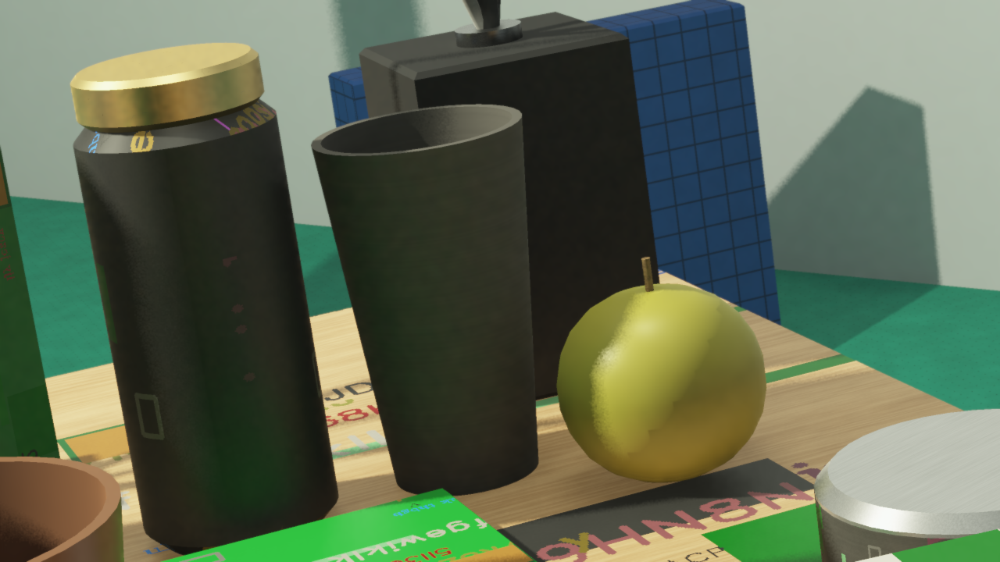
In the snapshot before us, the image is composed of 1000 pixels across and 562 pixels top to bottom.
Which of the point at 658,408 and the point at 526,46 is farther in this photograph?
the point at 526,46

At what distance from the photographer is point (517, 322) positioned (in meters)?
0.792

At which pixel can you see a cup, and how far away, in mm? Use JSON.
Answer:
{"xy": [440, 287], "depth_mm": 774}

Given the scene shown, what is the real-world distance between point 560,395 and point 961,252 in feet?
9.075

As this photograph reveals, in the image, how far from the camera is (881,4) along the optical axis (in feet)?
11.321

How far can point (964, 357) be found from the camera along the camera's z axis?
3.197 metres

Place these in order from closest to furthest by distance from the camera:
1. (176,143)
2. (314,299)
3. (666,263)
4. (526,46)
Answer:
(176,143)
(526,46)
(666,263)
(314,299)

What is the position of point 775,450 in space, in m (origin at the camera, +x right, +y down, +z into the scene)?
(0.085, 0.052, 0.798)

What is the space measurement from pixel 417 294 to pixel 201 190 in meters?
0.077

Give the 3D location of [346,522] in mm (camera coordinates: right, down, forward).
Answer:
(-45, 71, 755)

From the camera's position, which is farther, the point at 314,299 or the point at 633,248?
the point at 314,299

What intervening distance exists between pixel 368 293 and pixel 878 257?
284.8cm

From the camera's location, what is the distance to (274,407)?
761mm

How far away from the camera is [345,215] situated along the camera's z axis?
0.778m

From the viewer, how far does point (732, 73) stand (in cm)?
310.7

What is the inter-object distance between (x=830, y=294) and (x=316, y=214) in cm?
112.9

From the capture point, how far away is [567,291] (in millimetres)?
874

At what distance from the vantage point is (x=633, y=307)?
0.766m
